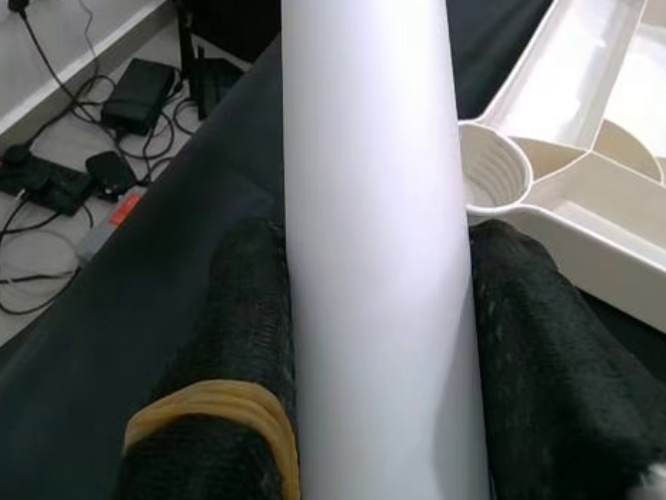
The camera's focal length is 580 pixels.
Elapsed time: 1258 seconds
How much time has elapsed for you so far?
1258 seconds have elapsed.
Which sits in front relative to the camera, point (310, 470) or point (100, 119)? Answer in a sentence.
Between point (310, 470) and point (100, 119), the one closer to the camera is point (310, 470).
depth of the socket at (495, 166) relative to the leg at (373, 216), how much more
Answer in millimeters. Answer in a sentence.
The depth gap between the leg at (373, 216) and the farther socket at (495, 166) is 169 millimetres.
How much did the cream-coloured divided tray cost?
I can't tell from the photo.
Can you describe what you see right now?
A smooth white cylinder sits between my two black-covered gripper fingers, with a cream divided tray on a dark surface to the right and black cables and adapters on the floor to the left.
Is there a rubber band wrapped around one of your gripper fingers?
Yes, the left one.
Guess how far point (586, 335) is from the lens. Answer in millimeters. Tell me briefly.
Point (586, 335) appears at a camera distance of 64 millimetres.
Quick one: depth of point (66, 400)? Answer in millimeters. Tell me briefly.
Along the camera's viewing axis, point (66, 400) is 202 millimetres out.
